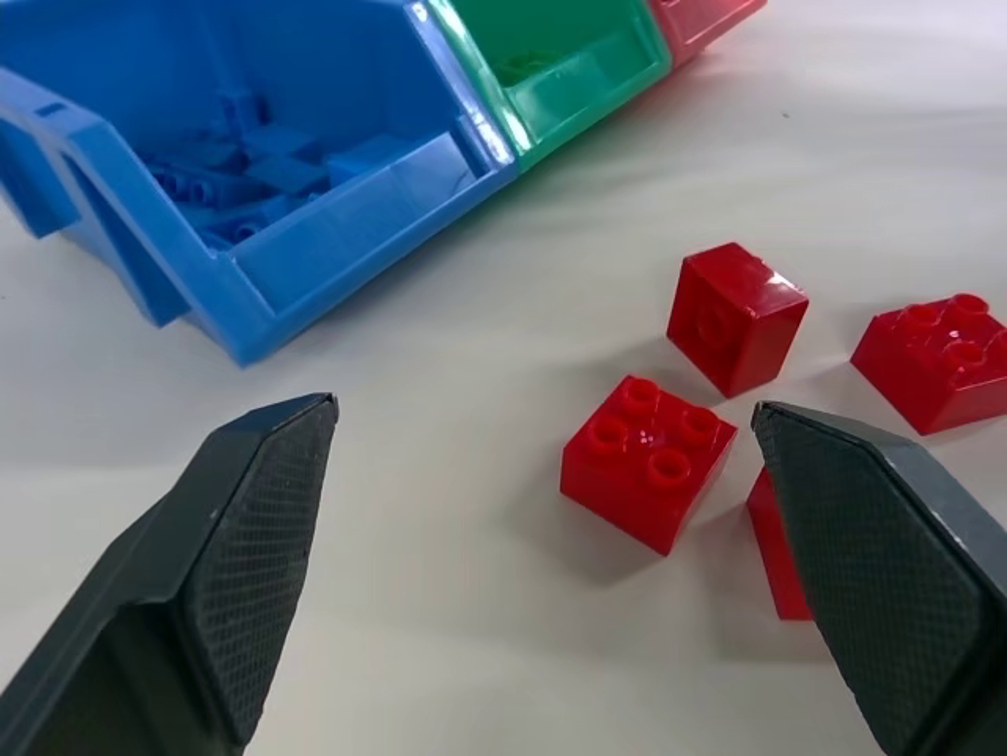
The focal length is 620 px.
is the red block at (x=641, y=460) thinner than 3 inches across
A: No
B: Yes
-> B
